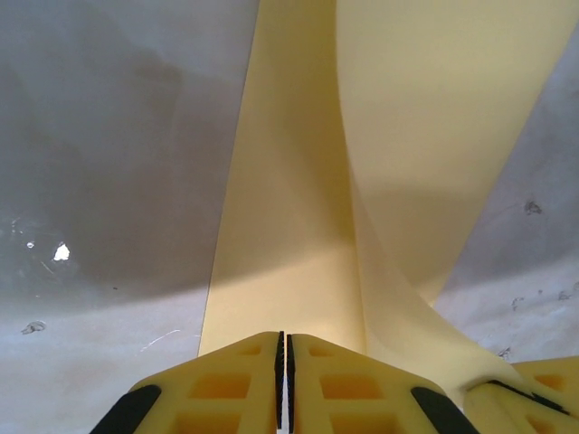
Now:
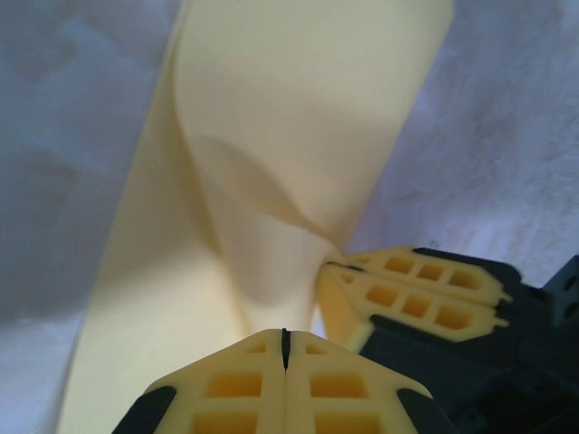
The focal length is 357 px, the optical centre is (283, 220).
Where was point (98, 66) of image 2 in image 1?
out of view
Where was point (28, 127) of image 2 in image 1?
[132, 25]
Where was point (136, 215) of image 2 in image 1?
[245, 120]
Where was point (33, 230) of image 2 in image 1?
[151, 137]
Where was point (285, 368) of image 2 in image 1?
on the gripper
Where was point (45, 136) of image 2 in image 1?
[149, 34]
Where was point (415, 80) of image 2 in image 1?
out of view
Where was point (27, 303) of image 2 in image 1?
[155, 212]
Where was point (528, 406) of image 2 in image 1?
out of view
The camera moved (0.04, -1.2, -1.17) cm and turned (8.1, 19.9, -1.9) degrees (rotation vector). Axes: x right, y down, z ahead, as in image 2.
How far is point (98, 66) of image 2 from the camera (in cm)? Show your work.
Match in image 1: out of view, so can't triangulate
Estimated depth ~ 7.8 cm
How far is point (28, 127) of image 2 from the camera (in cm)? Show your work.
Match in image 1: (132, 25)
Lens distortion: small
Without the rotation = (132, 25) rotated by (-8.1, -19.9, 1.9) degrees = (-20, 42)
Shift in y = 42 - 127 = -85 px
Pixels from centre = 42 - 220 = -178 px
Depth = (focal length * move down - pixels from centre * move ahead) / shift = (357 * (-1.2) - (-178) * (-1.17)) / (-85) = (-428.4 - 208.26) / (-85) = -636.66 / (-85) = 7.5 cm
